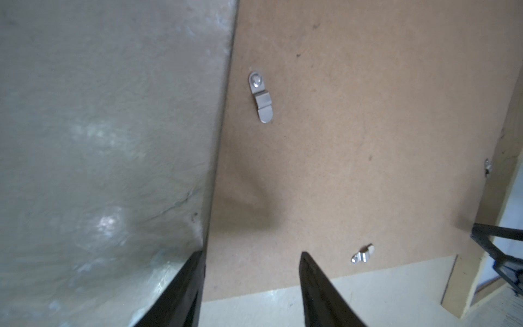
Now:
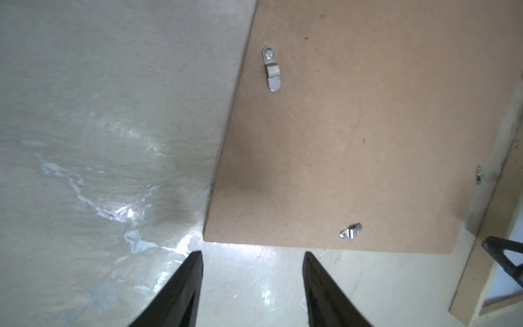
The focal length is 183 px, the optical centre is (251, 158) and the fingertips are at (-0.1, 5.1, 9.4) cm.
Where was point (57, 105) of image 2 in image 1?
out of view
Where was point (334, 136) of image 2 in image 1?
[338, 159]
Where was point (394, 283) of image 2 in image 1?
[390, 294]
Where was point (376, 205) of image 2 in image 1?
[387, 221]
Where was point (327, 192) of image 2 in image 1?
[334, 220]
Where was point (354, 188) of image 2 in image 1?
[362, 209]
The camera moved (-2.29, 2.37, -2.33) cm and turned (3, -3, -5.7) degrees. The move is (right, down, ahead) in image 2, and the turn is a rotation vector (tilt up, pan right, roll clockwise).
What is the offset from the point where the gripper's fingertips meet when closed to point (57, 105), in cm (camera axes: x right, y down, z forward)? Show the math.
In image 1: out of view, so can't triangulate
Estimated depth ≈ 8.5 cm
Right of the camera ≈ -9.0 cm
Down from the camera ≈ -2.3 cm
From the fingertips = (right, down, depth) - fingertips = (-9.0, -2.3, 8.5) - (-0.1, 5.1, 9.4) = (-8.9, -7.4, -0.9) cm
Would the fingertips close on that exact spot? no
